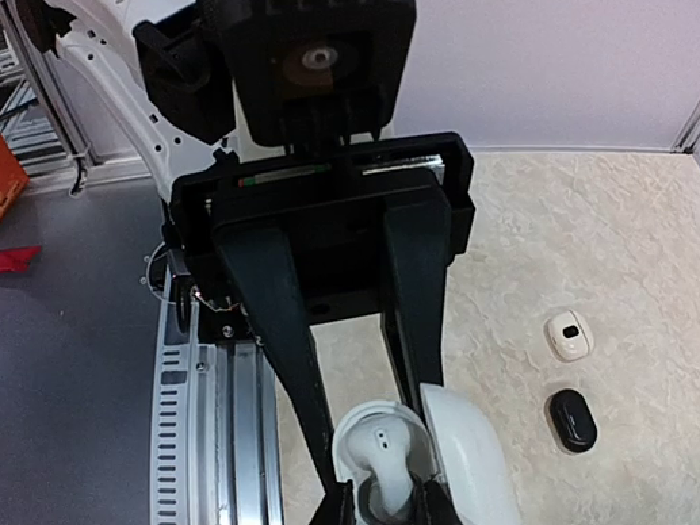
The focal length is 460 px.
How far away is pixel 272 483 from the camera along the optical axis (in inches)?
15.25

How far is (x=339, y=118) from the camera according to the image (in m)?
0.102

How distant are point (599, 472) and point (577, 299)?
0.201 metres

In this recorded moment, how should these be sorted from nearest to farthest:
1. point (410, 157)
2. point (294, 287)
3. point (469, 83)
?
point (294, 287) < point (410, 157) < point (469, 83)

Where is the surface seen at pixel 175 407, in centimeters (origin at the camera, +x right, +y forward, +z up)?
(-17.6, 42.6, -14.5)

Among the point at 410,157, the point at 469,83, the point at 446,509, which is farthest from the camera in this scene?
the point at 469,83

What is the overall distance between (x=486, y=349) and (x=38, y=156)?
0.734 meters

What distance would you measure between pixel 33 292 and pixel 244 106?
1.842ft

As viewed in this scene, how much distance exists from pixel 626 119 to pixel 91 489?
2.935 ft

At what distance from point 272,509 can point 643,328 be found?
0.452m

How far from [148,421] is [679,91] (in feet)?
2.904

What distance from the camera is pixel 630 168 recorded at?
2.015 feet

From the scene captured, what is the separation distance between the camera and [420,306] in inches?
4.82

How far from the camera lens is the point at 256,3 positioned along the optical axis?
0.065 meters

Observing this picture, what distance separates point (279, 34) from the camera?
0.072m

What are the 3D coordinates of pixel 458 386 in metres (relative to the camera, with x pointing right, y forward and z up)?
(0.106, 0.438, -0.123)

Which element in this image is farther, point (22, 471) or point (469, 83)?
point (469, 83)

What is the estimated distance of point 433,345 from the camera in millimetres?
119

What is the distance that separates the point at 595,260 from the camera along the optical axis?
52.0 cm

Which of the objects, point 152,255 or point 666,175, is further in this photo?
point 666,175

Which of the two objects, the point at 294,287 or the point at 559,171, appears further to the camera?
the point at 559,171

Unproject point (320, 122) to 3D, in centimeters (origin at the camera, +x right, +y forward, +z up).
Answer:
(-0.7, 10.2, 3.2)

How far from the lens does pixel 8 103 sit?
2.419 feet
